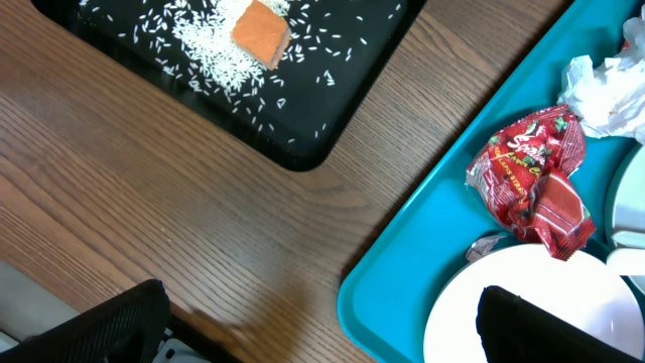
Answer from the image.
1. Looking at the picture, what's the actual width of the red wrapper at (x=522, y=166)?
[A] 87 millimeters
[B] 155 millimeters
A
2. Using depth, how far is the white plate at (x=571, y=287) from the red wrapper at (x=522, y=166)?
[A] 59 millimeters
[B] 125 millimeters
B
